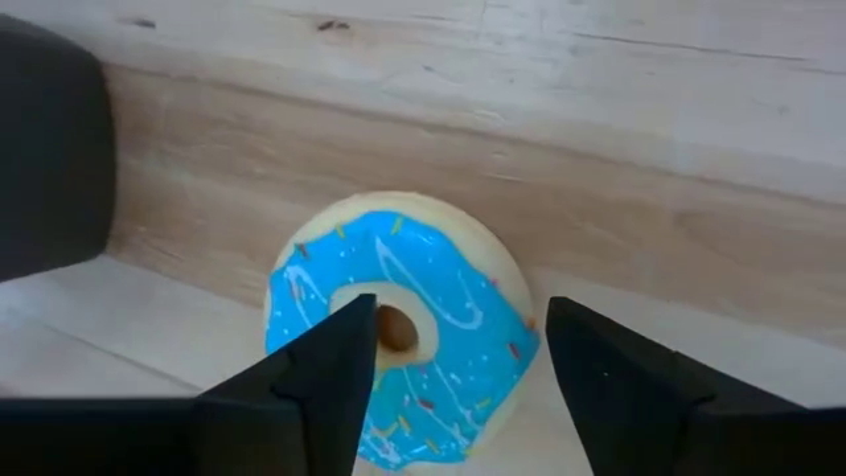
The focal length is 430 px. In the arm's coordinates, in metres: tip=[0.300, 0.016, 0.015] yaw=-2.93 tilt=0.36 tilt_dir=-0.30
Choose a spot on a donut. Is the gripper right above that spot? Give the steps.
Donut: at (395, 329)
Going straight down, the gripper lands at: (466, 311)
Error right in the image: about -0.021 m
Error up in the image: about -0.009 m
Image right, in the arm's axes = (cos(yaw), sin(yaw)) = (cos(-2.93), sin(-2.93)) = (-0.978, -0.210)
Image up, in the arm's axes = (-sin(yaw), cos(yaw)) = (0.210, -0.978)
Move = error right * image right + error up * image up = -0.021 * (-0.978, -0.210) + (-0.009) * (0.210, -0.978) = (0.019, 0.013) m
New position = tip + move = (0.300, 0.016) + (0.019, 0.013) = (0.319, 0.029) m
Distance to move = sqrt(0.019^2 + 0.013^2) = 0.023 m
Lined up (within 0.02 m)? 0.023 >= 0.02, so no
